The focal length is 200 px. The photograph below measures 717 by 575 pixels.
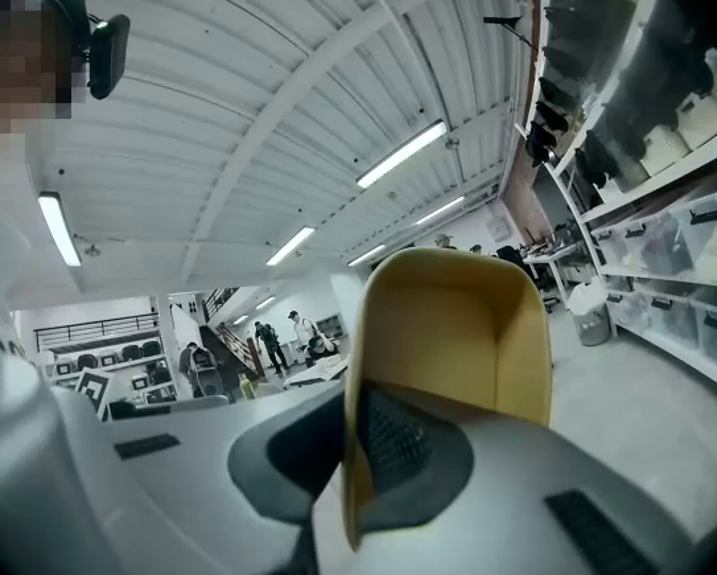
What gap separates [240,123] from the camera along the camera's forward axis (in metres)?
1.317

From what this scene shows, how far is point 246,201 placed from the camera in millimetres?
2339

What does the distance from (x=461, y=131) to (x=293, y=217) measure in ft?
9.882

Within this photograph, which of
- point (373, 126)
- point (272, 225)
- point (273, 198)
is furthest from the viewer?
point (272, 225)

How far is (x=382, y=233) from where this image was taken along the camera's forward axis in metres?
5.220

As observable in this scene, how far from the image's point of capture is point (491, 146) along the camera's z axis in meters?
2.879

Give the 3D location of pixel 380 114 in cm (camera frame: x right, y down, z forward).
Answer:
(26.2, -193.3, 178.3)

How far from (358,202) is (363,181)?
40.97 inches

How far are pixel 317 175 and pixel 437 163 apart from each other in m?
2.184

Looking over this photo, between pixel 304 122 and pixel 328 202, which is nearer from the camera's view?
pixel 304 122

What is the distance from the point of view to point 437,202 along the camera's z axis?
4.460 m

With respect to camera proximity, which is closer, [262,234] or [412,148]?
[412,148]

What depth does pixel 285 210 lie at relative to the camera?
2920 mm

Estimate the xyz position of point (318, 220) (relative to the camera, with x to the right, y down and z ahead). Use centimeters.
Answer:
(-75.1, -128.0, 360.2)

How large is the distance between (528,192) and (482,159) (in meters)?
1.148

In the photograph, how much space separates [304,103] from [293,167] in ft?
2.705

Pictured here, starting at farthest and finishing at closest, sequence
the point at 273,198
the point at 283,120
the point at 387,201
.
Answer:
the point at 387,201
the point at 273,198
the point at 283,120

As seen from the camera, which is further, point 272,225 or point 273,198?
point 272,225

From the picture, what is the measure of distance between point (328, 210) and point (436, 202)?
2.778 metres

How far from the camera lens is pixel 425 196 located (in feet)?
13.823

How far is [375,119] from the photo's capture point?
6.032ft

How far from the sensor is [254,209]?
8.398ft

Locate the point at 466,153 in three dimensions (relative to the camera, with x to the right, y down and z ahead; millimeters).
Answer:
(2019, -2454, 2990)
